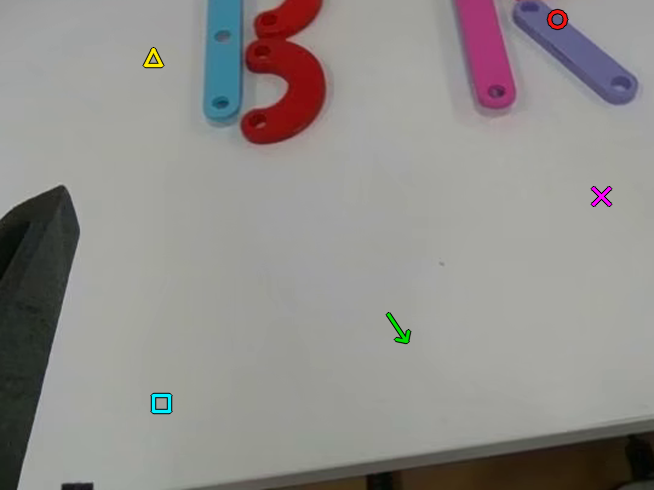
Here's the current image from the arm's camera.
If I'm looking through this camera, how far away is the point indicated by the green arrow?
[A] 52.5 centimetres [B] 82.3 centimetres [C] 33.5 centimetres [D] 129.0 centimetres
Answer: C
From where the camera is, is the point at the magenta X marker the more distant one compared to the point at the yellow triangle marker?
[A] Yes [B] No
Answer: B
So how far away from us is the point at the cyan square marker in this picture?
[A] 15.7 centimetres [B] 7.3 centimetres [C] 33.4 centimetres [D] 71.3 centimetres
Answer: C
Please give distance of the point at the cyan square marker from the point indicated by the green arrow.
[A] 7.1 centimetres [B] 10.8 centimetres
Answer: B
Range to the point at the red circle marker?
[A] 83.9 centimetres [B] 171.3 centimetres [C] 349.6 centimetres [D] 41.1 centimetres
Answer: D
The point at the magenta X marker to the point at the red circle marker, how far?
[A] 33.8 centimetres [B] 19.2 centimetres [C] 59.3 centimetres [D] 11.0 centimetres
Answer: D
